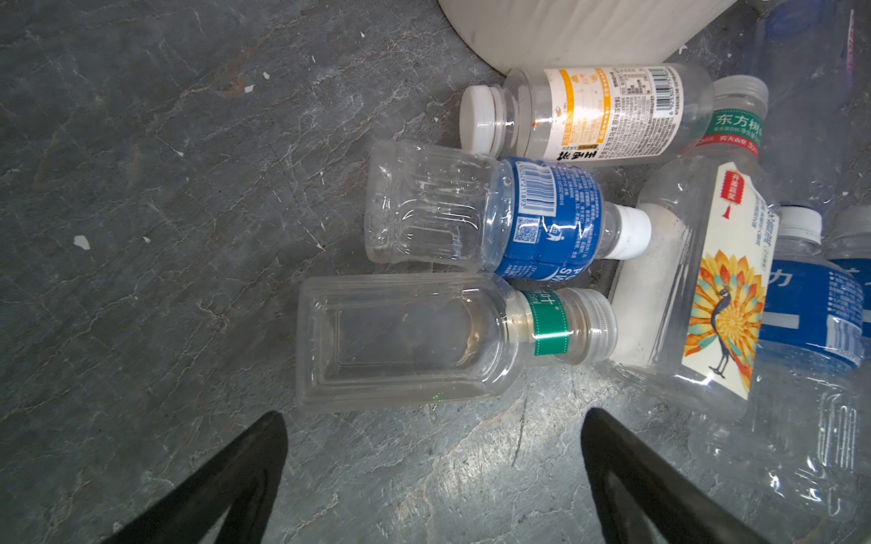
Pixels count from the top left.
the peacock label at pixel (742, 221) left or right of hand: Right.
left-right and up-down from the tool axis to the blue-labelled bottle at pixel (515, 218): Right by 1.6 in, then up by 1.5 in.
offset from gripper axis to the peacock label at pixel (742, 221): Right by 6.5 in, then up by 1.2 in.
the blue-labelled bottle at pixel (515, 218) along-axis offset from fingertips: 3.1 in.
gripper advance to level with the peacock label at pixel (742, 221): 3.5 in.
